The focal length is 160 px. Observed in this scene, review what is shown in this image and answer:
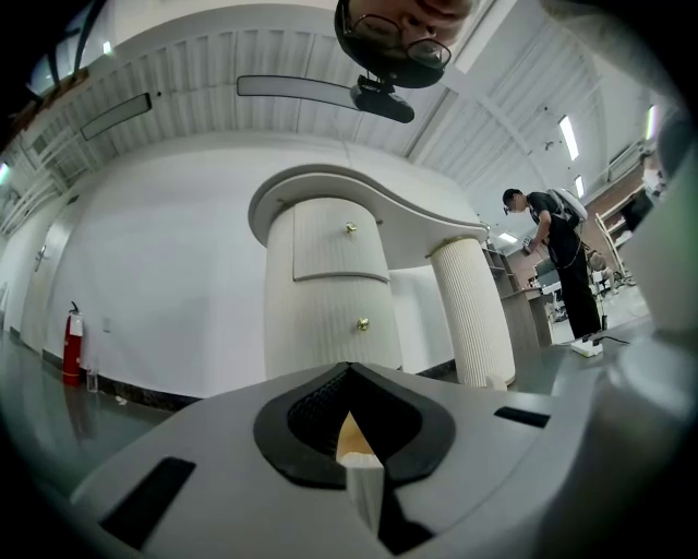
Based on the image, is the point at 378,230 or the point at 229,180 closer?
the point at 378,230

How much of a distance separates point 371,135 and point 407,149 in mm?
565

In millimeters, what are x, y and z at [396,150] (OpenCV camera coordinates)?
(674, -1836, 1905)

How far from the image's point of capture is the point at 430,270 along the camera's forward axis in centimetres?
121.0

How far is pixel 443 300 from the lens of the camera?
2.573 feet

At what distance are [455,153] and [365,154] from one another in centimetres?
151.0

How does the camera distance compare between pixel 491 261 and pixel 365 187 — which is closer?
pixel 365 187

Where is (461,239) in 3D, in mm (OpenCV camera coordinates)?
(558, -202, 703)

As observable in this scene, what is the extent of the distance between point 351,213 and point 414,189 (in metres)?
1.703

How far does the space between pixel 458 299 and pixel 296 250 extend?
73.3 cm

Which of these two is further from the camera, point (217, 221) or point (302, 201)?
point (217, 221)

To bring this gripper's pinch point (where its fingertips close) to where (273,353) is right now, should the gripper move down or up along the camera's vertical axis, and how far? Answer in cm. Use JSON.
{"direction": "down", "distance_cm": 10.5}

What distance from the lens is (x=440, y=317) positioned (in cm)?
106.9

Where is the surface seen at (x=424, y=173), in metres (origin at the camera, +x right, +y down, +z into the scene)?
(1.102, -1.556, 2.002)

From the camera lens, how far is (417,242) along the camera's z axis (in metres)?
0.736

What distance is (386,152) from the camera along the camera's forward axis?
6.267ft

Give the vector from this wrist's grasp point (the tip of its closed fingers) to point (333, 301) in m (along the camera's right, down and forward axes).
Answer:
(-0.038, -0.011, 0.214)

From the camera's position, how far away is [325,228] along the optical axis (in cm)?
36.8

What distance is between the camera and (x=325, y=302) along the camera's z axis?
321mm

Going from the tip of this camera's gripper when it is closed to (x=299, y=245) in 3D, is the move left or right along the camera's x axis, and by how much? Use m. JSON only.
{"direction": "left", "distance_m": 0.119}

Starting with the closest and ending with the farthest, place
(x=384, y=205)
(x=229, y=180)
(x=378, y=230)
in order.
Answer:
(x=384, y=205) < (x=378, y=230) < (x=229, y=180)

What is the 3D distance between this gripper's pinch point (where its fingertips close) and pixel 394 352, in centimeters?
27.8

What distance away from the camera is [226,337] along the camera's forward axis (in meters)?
0.654

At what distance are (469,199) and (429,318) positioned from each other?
3.332 meters

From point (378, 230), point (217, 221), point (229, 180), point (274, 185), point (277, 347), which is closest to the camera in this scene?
point (277, 347)

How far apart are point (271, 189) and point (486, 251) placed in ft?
6.557

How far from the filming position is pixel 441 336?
101.0cm
